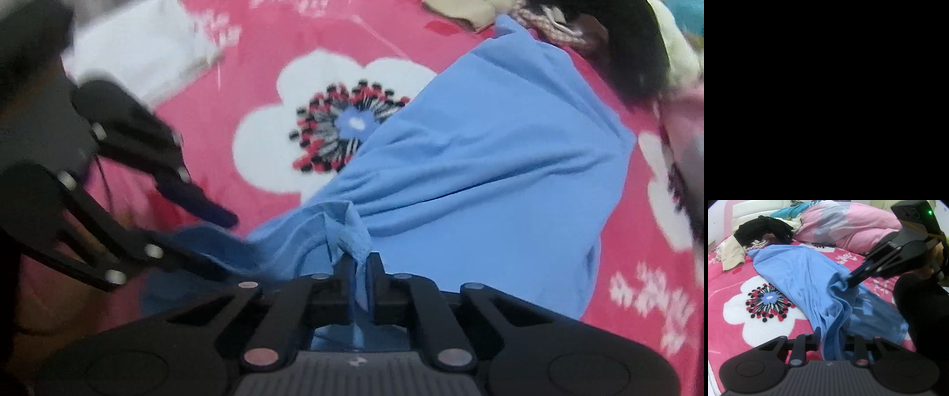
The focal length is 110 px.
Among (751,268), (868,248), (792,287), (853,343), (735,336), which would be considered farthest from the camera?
(868,248)

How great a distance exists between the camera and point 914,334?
0.662 feet

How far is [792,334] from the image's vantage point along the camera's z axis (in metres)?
0.19

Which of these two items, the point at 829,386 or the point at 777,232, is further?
the point at 777,232

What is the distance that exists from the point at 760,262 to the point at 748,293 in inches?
6.06

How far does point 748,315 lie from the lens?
0.643 ft

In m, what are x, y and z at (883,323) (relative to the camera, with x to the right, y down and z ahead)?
(0.120, 0.047, 0.216)

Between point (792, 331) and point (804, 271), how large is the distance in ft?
0.50

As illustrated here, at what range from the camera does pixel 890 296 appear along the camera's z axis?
0.30 meters

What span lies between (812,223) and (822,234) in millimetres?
83

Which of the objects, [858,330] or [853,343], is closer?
[853,343]

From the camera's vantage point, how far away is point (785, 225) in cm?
44.0

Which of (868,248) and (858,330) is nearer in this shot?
(858,330)

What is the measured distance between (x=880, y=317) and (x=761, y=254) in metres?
0.44

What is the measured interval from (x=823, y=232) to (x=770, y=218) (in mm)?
298

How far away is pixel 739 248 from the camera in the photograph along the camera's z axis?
35.3 centimetres

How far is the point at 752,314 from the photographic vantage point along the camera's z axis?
200mm

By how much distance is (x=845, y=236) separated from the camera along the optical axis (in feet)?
1.44

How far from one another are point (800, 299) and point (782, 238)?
0.42 m

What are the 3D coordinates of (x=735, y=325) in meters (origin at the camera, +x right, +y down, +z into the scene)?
(-0.195, 0.050, 0.171)

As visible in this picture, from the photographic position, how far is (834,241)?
478 millimetres

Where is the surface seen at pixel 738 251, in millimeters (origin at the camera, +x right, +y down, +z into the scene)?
(-404, -225, 347)

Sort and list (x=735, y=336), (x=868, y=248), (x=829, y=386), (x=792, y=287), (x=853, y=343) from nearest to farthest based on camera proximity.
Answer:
(x=829, y=386) → (x=853, y=343) → (x=735, y=336) → (x=792, y=287) → (x=868, y=248)
